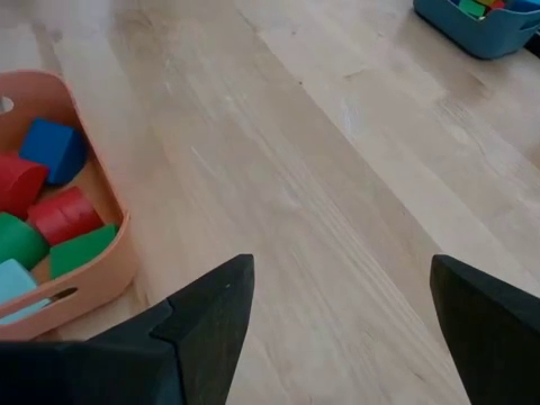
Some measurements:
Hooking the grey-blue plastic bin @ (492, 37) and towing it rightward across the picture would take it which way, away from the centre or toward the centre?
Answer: away from the centre
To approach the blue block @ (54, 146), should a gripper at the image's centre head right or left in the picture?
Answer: left
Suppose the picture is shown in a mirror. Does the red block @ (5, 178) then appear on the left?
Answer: no
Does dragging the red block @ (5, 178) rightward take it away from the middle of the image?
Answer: no
